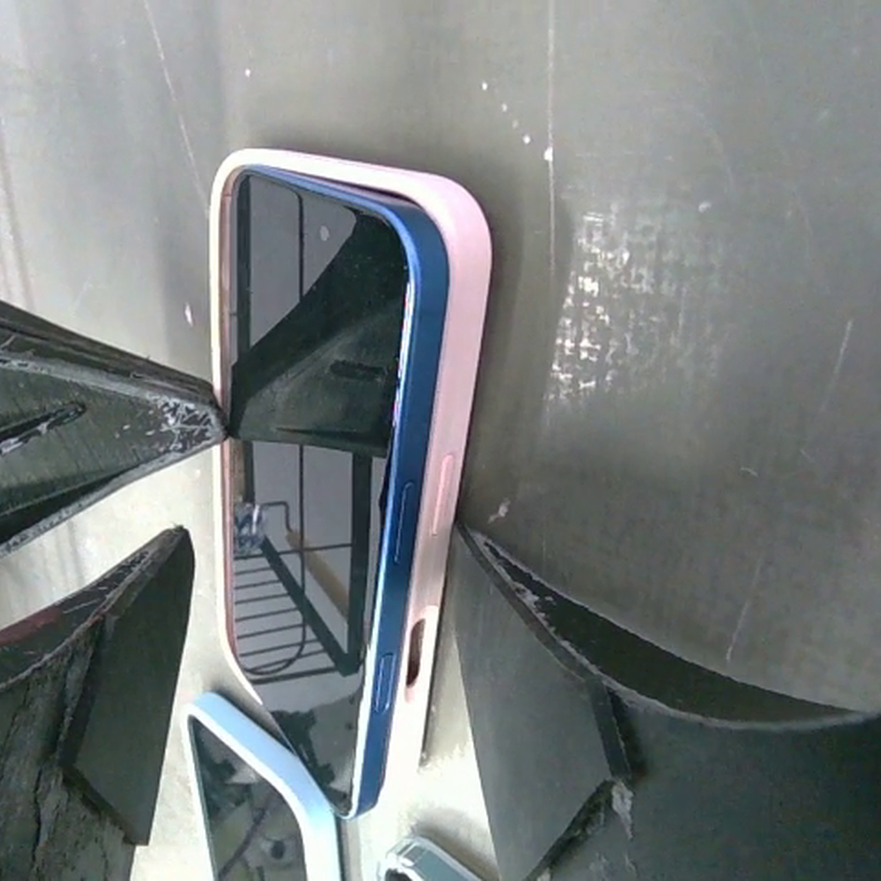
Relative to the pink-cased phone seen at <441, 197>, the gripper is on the left.
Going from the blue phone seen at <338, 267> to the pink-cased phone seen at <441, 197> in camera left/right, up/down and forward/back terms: 17 mm to the right, 8 mm up and 16 mm back.
